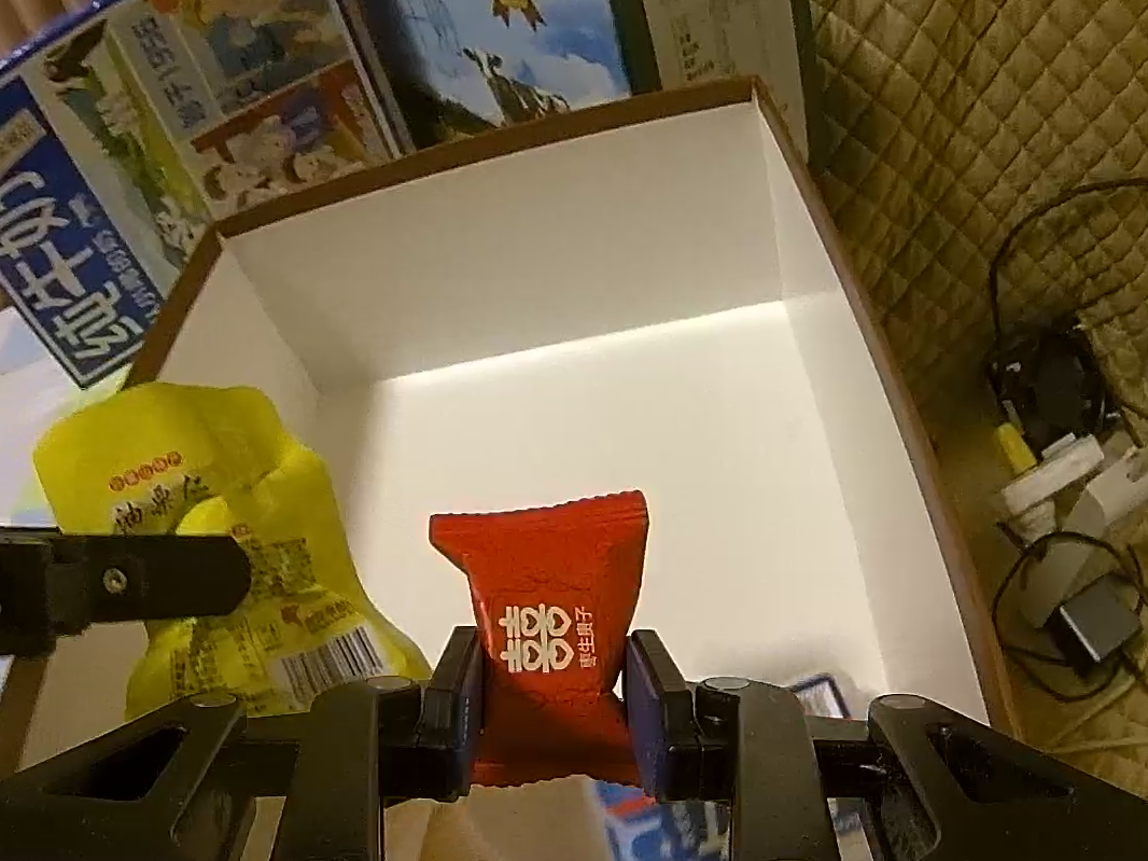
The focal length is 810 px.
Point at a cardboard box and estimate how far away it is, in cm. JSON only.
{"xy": [218, 82], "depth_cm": 40.8}
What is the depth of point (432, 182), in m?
0.32
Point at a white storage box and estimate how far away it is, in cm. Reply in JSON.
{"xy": [612, 295], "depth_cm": 36.6}
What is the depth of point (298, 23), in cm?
40.5
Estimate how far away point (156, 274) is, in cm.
47.1
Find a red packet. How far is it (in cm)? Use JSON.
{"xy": [553, 578], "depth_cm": 13.4}
